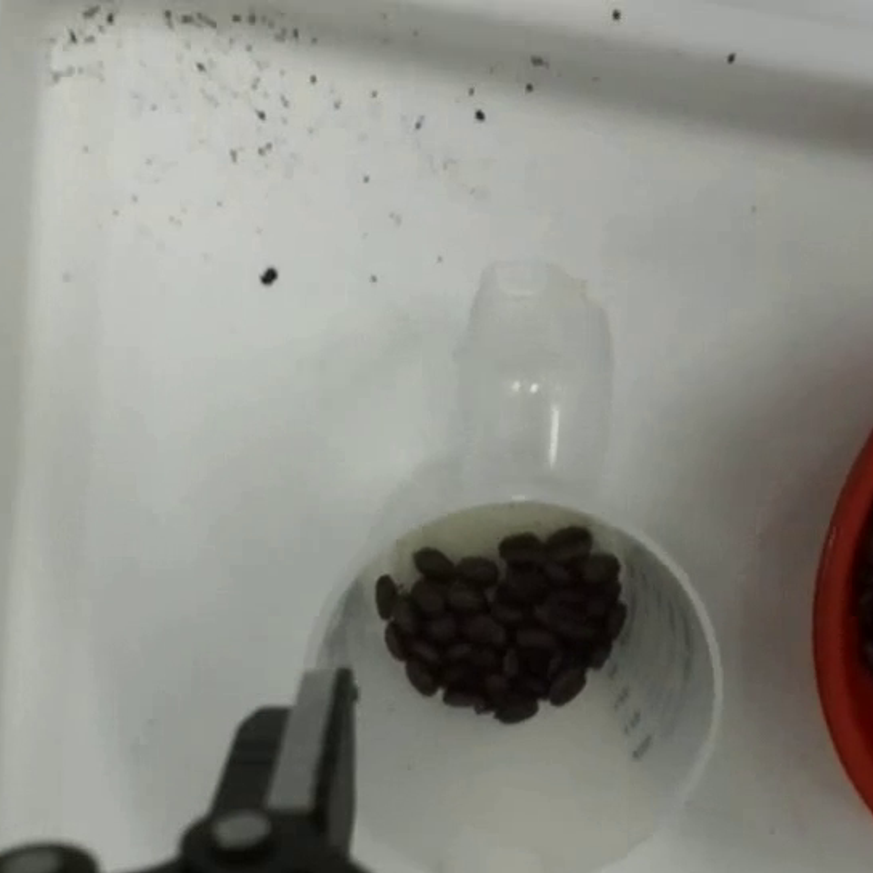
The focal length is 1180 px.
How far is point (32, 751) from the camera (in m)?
0.328
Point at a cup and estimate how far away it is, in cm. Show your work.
Location: (522, 804)
Opposite edges: (378, 518), (721, 682)
Apparent size = sqrt((721 - 378)**2 + (682 - 518)**2) = 380 px
Actual size ~ 9.5 cm
Distance from the camera = focal length * actual size / apparent size = 1180 * 9.5 / 380 = 29.5 cm
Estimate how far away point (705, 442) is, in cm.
29.9
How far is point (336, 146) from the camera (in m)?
0.283
